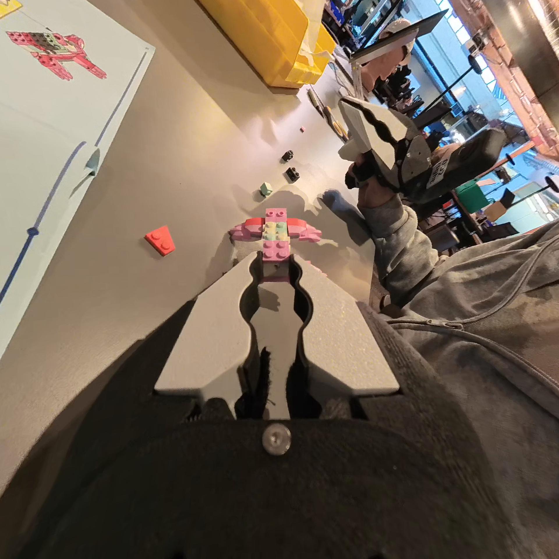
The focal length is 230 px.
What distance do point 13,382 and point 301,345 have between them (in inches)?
4.19

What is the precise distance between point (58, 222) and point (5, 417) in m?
0.08

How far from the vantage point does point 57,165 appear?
103 millimetres

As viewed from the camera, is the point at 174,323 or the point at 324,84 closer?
the point at 174,323

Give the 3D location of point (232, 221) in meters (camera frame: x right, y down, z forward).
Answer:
(-0.040, -0.050, 0.201)

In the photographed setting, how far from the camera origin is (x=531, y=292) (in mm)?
231

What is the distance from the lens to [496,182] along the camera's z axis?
4.77 metres

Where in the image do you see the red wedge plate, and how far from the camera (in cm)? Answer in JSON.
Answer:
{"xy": [160, 240], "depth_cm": 14.6}

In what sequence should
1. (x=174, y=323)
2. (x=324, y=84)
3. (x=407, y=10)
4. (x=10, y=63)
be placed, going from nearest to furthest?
(x=174, y=323), (x=10, y=63), (x=324, y=84), (x=407, y=10)

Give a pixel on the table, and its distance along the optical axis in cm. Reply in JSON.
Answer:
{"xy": [169, 169], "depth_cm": 18.1}

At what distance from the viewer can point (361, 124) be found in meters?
0.28

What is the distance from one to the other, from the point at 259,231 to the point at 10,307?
4.98 inches

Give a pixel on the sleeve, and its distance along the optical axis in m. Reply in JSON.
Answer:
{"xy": [393, 239], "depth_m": 0.390}

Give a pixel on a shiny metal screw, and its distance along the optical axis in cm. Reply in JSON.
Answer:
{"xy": [276, 438], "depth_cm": 5.2}

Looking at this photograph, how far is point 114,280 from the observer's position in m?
0.12

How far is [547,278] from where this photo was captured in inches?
8.87

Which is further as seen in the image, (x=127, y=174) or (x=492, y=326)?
(x=492, y=326)

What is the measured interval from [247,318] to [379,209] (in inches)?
14.11

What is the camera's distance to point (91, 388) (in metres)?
0.10

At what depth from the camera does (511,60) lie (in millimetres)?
4578

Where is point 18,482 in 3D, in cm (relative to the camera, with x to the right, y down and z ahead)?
(-8.6, 6.7, 7.7)

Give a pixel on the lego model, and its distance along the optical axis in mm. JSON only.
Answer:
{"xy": [275, 234], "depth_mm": 159}
